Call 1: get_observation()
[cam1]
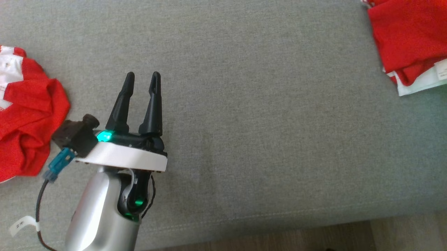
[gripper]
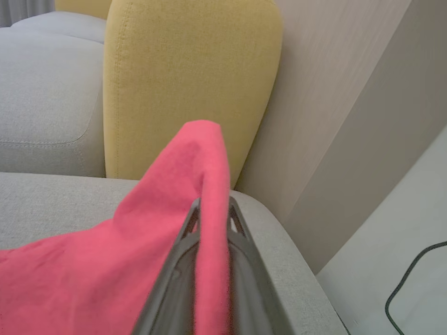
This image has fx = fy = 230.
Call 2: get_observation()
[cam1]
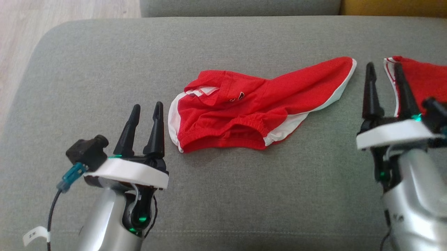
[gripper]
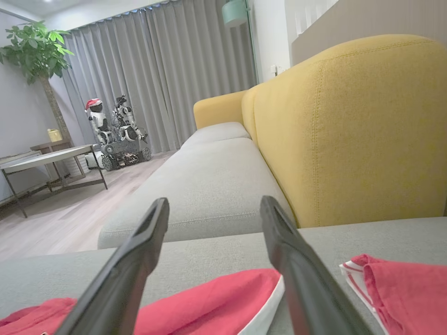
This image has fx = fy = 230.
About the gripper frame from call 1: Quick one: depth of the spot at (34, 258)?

15.0 cm

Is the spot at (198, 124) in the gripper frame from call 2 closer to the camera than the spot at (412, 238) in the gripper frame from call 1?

No

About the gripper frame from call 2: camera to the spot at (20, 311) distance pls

25.0 cm

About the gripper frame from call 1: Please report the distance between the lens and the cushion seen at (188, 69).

38.1 cm

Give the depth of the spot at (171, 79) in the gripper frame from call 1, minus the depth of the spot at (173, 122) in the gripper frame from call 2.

-337.3 cm

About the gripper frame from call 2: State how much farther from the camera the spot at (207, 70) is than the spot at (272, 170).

260.7 cm

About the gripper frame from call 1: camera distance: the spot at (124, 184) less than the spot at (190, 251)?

No

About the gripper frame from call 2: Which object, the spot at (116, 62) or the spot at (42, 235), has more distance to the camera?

The spot at (116, 62)

